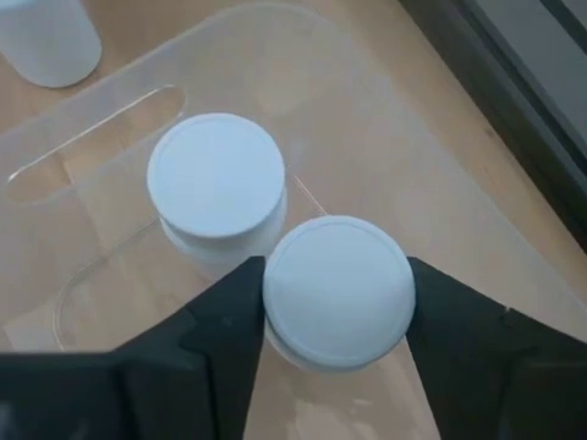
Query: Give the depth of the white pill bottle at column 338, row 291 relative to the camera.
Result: Around 93 millimeters.
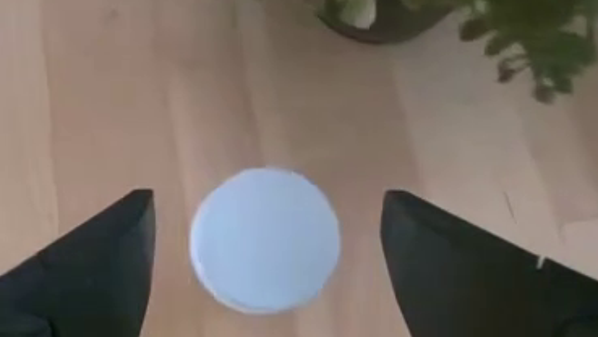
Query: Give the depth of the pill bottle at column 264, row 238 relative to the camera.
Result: Around 132 millimeters.
